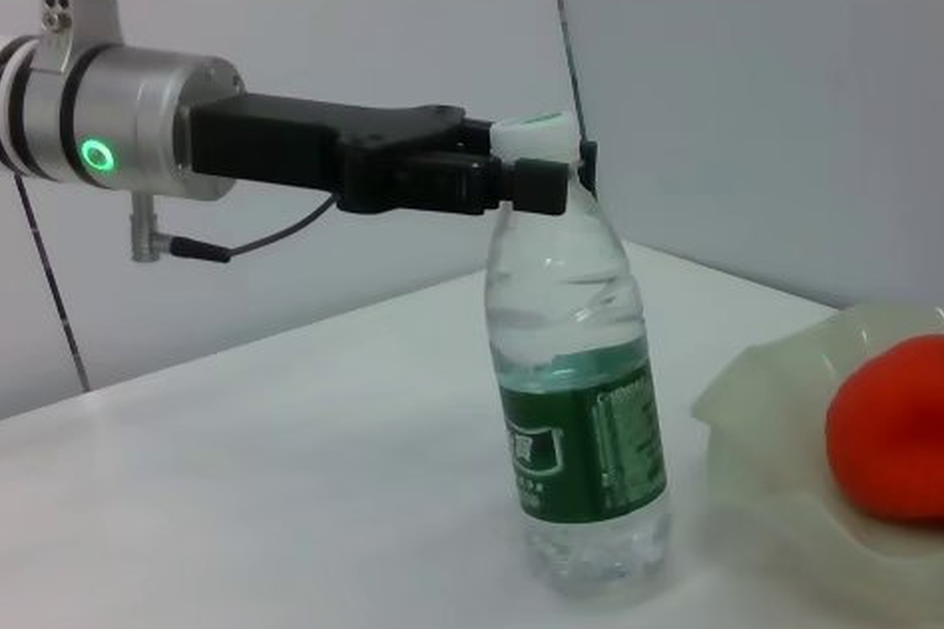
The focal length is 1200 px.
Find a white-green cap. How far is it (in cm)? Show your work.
Position in the image: (548, 136)
Edges: (490, 137), (578, 137)
Apparent span = 578 − 490 = 88 px
True span ≈ 3.2 cm
Depth = focal length × true span ÷ apparent span = 1200 × 3.2 ÷ 88 = 43.6 cm
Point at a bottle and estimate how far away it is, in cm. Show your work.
Position in the image: (564, 305)
Edges: (534, 118), (606, 589)
Apparent span = √((606 − 534)² + (589 − 118)²) = 476 px
True span ≈ 19.0 cm
Depth = focal length × true span ÷ apparent span = 1200 × 19.0 ÷ 476 = 47.9 cm
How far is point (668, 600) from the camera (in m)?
0.465
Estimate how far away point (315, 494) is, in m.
0.607
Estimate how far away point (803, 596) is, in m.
0.453
